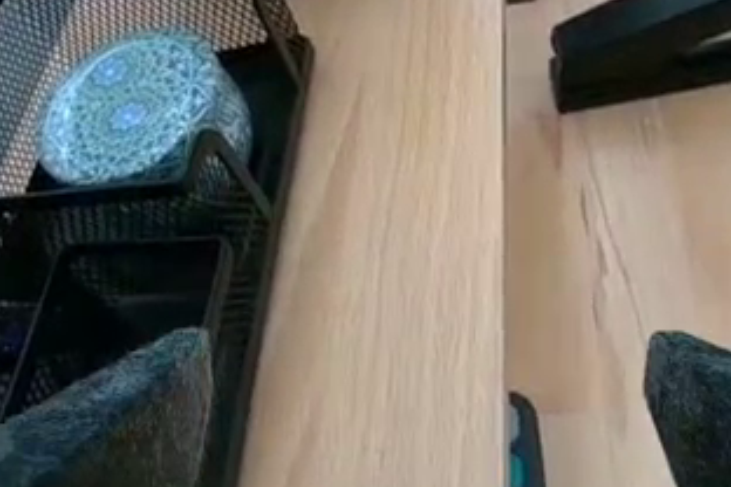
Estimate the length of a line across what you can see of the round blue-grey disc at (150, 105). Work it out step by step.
Actual span ≈ 6.2 cm
Endpoints: (43, 116), (242, 97)
Span in the image = √((242 - 43)² + (116 - 97)²) = 200 px
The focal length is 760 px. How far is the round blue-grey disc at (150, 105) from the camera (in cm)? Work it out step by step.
Depth = focal length × actual span / span in the image = 760 × 6.2 / 200 = 23.6 cm
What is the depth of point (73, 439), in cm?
7.1
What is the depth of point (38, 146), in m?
0.232
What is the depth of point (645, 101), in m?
0.409
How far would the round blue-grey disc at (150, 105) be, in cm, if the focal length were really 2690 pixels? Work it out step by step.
Depth = focal length × actual span / span in the image = 2690 × 6.2 / 200 = 83.4 cm
